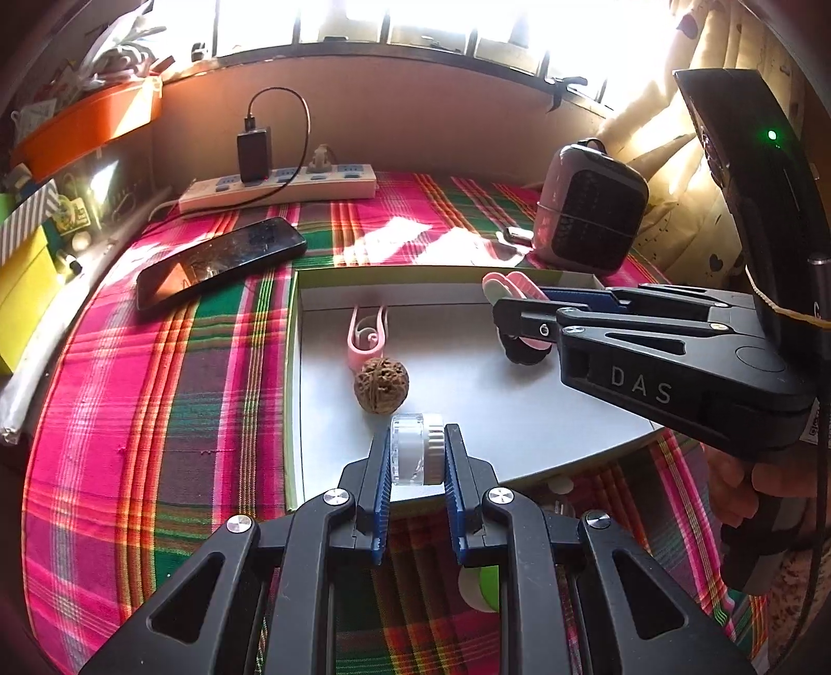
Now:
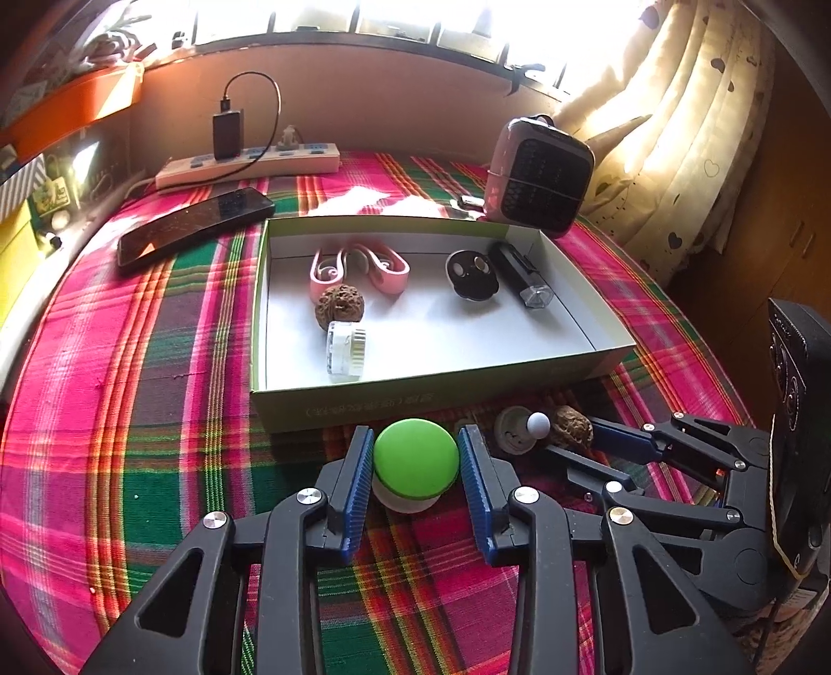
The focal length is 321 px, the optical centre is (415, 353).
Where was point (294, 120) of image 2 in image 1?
[325, 138]
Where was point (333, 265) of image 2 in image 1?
[373, 327]
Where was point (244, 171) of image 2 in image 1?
[274, 196]
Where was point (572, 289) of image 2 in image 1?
hidden
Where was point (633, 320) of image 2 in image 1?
hidden
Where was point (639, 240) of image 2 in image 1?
[681, 263]
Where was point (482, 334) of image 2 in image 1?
[534, 408]
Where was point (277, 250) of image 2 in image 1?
[309, 302]
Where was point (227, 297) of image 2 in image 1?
[255, 357]
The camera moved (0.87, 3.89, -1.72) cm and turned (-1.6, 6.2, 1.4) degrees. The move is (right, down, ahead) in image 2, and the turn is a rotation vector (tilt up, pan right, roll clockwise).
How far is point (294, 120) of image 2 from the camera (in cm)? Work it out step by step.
Match in image 1: (325, 138)
Lens distortion: too large to triangulate
Depth ~ 40.1 cm
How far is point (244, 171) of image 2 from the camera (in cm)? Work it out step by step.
Match in image 1: (274, 196)
Lens distortion: too large to triangulate
Depth ~ 31.3 cm
